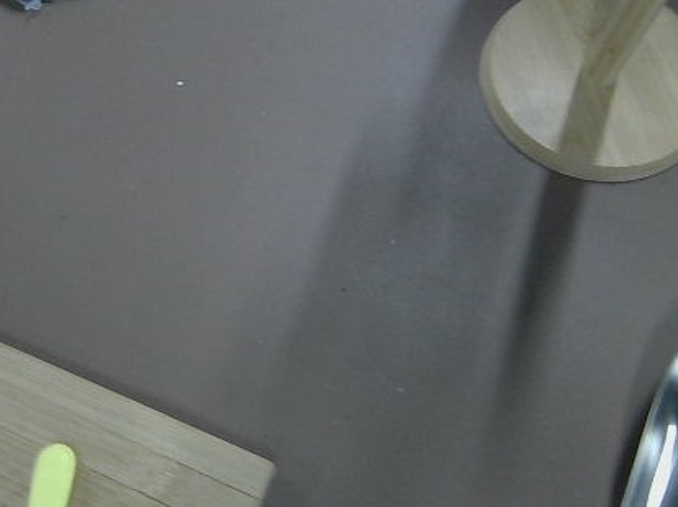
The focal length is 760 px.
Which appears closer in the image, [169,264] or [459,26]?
[169,264]

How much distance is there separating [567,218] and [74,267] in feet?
1.012

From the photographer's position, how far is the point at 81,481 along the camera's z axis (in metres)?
0.397

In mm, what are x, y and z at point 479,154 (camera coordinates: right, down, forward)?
(90, -64, 499)

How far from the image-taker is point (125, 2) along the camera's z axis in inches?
21.13

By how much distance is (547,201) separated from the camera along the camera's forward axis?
1.598ft

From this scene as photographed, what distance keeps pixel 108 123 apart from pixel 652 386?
0.375 m

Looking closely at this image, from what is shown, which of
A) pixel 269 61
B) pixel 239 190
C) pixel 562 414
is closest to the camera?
pixel 562 414

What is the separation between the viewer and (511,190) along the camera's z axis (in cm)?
48.9

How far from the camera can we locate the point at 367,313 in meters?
0.456

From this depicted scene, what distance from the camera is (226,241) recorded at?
0.471 metres

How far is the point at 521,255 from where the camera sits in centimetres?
47.3

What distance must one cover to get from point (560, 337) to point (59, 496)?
11.57 inches

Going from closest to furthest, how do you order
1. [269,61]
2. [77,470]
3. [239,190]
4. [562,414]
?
[77,470] → [562,414] → [239,190] → [269,61]

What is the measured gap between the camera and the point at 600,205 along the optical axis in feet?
1.598

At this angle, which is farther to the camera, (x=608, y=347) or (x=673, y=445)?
(x=608, y=347)

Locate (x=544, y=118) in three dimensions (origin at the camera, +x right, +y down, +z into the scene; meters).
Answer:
(0.132, -0.087, 0.498)

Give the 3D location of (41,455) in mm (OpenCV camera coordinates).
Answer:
(-159, 108, 395)

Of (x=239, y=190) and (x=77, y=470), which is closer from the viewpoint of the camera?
(x=77, y=470)

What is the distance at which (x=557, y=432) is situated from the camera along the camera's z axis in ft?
1.420

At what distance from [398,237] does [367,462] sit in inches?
5.43

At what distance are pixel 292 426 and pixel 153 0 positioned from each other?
0.319 metres

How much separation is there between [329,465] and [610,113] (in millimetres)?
285
